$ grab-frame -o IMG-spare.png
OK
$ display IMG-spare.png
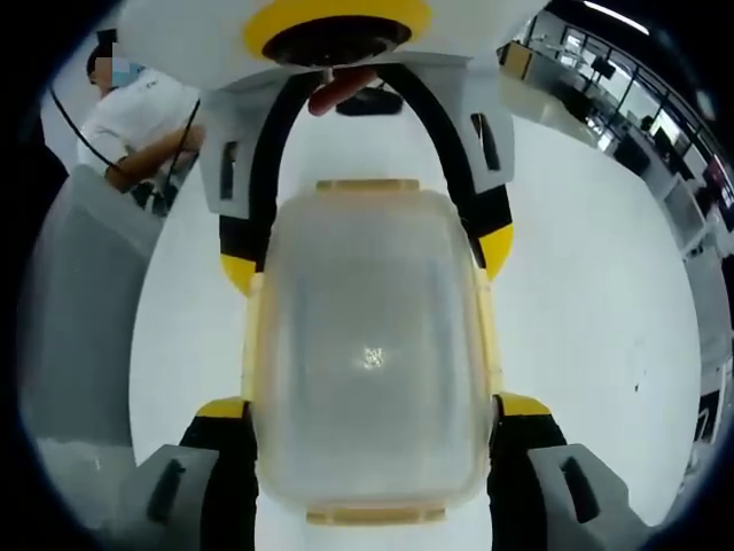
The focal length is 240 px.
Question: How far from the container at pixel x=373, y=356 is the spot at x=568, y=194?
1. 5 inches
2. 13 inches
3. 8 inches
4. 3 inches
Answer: 2

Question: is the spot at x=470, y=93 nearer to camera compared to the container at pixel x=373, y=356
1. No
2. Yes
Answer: 2

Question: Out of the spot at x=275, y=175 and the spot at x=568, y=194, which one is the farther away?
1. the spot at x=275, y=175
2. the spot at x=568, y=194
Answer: 2

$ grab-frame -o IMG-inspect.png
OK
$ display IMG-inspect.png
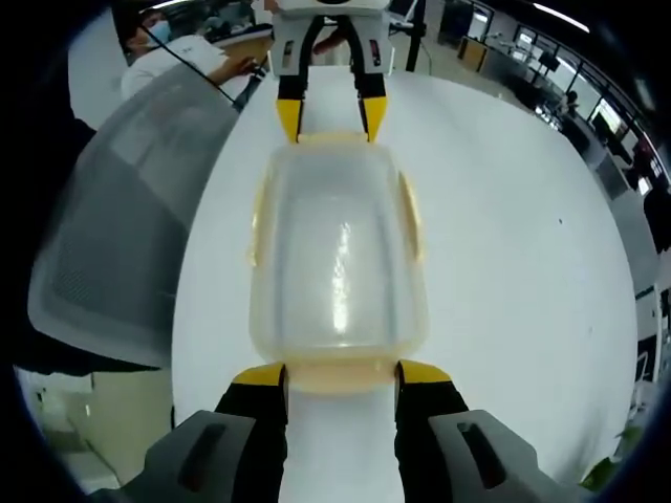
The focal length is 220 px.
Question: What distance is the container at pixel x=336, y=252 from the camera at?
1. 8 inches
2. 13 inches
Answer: 1

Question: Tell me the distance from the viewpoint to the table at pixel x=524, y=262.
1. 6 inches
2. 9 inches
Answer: 2

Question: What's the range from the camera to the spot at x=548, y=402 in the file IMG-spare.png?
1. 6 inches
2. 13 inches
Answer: 1

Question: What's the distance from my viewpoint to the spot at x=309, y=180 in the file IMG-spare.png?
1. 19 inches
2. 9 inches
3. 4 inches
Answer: 2

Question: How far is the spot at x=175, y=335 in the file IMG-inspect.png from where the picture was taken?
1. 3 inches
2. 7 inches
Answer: 2

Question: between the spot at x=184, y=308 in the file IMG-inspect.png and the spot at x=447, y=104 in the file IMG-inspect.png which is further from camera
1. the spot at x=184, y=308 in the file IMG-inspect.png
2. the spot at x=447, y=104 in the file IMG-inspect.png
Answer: 2

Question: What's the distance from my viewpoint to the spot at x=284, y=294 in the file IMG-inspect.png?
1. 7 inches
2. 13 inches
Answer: 1

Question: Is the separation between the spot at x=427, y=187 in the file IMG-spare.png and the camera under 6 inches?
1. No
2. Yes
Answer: 1

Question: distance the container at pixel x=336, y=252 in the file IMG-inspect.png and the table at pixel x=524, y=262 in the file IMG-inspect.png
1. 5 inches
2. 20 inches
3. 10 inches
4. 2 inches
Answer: 3

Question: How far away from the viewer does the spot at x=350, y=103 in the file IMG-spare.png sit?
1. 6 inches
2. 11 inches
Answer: 2

